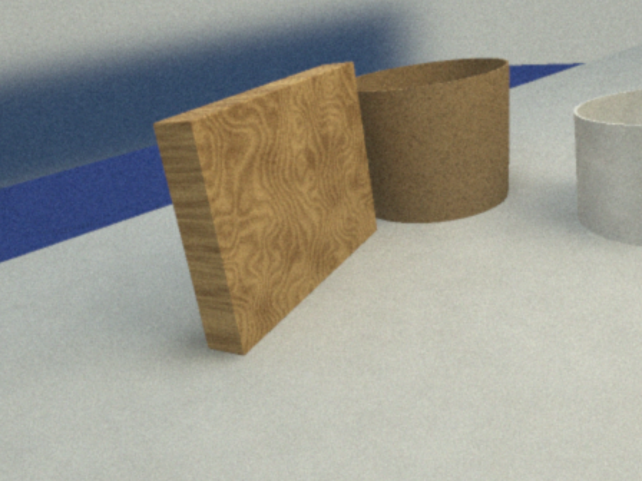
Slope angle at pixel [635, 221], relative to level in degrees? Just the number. 90
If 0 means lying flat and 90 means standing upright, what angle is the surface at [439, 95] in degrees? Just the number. 88
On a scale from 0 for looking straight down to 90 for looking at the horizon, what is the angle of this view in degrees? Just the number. 68
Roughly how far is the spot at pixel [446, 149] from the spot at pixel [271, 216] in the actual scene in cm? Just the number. 19
